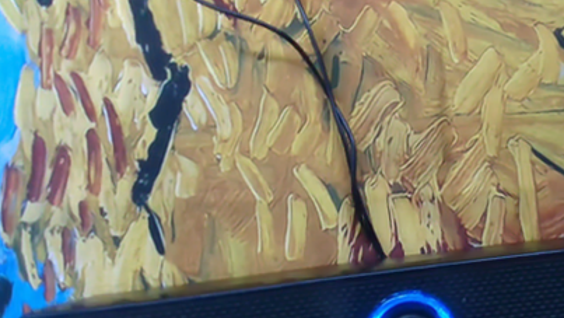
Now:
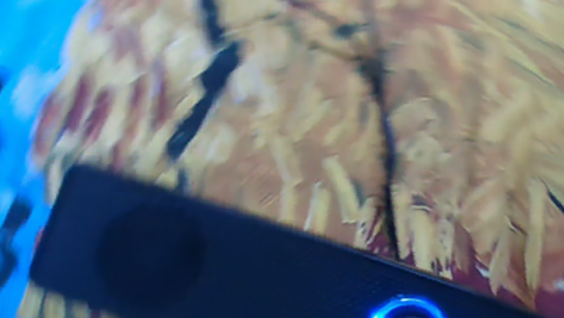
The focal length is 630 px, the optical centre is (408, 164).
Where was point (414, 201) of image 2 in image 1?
[393, 190]
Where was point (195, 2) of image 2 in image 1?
[129, 37]
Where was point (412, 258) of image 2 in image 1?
[400, 248]
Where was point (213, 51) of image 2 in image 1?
[159, 83]
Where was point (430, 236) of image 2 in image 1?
[415, 222]
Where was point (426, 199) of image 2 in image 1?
[404, 186]
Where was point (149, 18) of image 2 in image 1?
[87, 66]
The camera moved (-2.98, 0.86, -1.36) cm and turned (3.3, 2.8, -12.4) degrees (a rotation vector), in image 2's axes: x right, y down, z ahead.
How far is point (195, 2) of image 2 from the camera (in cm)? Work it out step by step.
Match in image 1: (129, 37)
Lens distortion: small
Corrected for the turn = (129, 37) rotated by (-3.3, -2.8, 12.4) degrees = (126, 11)
Disparity in x = 126 - 195 = -69 px
Pixels from centre = 126 - 408 = -282 px
Depth = (focal length × move right - pixels from centre × move ahead) / disparity = (630 × (-2.98) - (-282) × (-1.36)) / (-69) = (-1877.4 - 383.52) / (-69) = -2260.92 / (-69) = 32.8 cm
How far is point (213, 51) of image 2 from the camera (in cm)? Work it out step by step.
Match in image 1: (159, 83)
Lens distortion: small
Corrected for the turn = (159, 83) rotated by (-3.3, -2.8, 12.4) degrees = (145, 63)
Disparity in x = 145 - 213 = -68 px
Pixels from centre = 145 - 408 = -263 px
Depth = (focal length × move right - pixels from centre × move ahead) / disparity = (630 × (-2.98) - (-263) × (-1.36)) / (-68) = (-1877.4 - 357.68) / (-68) = -2235.08 / (-68) = 32.9 cm
